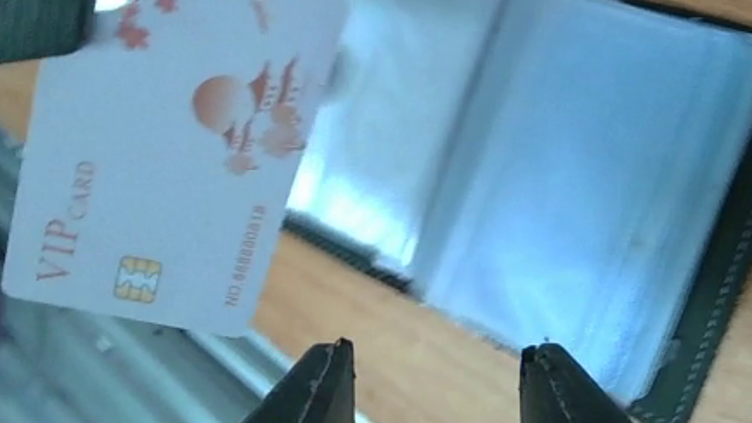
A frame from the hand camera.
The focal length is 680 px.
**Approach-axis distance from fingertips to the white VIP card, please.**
5.4 centimetres ahead.

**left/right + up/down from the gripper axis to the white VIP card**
Translate 5.5 centimetres left and 1.3 centimetres up.

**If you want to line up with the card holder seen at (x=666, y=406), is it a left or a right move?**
The card holder seen at (x=666, y=406)? right.

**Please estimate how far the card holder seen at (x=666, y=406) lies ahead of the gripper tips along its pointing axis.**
Still 5.2 centimetres.

